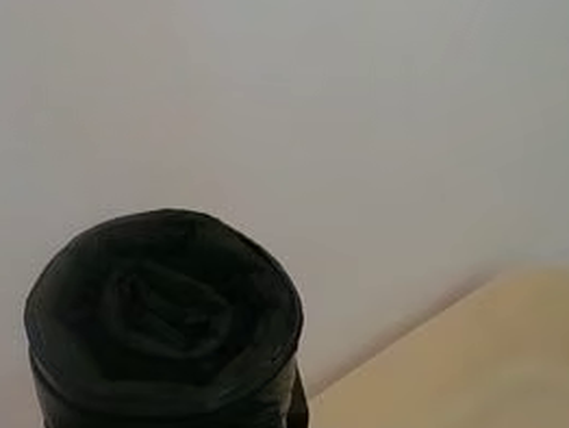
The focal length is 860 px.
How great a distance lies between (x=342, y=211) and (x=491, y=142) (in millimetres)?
124

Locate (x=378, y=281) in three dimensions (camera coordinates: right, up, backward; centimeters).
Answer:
(5.2, -3.9, -49.7)

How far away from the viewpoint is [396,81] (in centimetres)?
42.6

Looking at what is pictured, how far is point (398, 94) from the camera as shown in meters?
0.433

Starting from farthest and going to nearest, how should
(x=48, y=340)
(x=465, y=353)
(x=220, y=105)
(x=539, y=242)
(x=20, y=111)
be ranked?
(x=539, y=242), (x=465, y=353), (x=220, y=105), (x=20, y=111), (x=48, y=340)

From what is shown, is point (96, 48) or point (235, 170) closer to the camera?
point (96, 48)

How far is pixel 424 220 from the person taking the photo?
503mm

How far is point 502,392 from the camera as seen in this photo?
0.595 m

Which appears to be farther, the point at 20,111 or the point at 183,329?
the point at 20,111

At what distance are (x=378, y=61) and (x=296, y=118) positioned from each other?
2.09 inches

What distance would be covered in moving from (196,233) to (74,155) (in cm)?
17.3

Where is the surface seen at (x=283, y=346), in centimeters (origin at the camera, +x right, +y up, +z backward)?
(0.0, -2.1, -13.9)

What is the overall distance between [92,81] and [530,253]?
0.412 metres

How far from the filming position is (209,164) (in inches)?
14.09

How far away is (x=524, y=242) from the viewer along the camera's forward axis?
1.999 feet

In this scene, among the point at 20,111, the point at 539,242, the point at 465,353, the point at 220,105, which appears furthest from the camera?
the point at 539,242

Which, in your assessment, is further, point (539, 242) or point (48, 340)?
point (539, 242)

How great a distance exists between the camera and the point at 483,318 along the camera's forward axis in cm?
56.8

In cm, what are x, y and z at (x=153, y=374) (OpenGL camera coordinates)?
(-2.1, -2.6, -13.4)

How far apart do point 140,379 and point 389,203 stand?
345mm

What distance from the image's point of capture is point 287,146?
1.276 ft

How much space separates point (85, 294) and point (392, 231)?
14.00 inches

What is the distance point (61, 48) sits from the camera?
0.931ft
